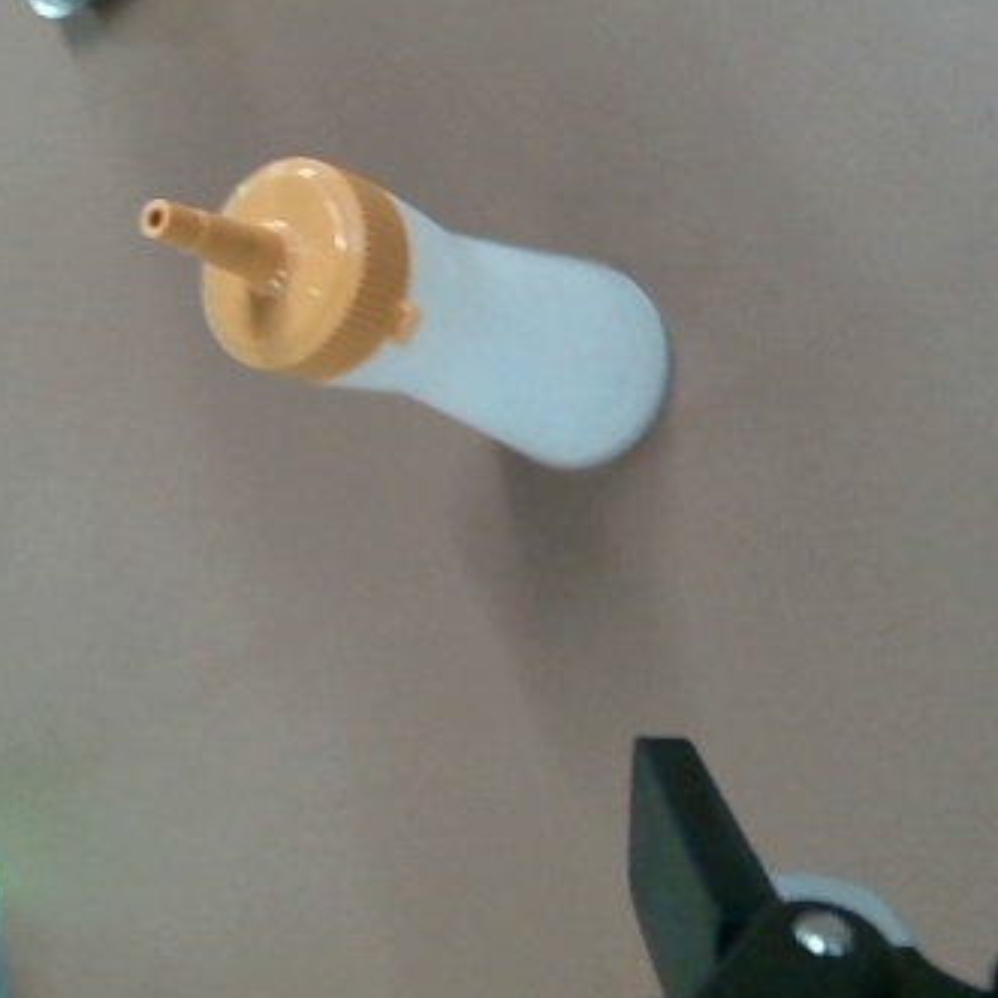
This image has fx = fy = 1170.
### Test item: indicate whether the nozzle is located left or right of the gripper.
left

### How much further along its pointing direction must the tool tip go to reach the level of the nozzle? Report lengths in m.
0.116

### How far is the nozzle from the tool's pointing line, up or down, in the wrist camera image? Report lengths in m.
up: 0.067

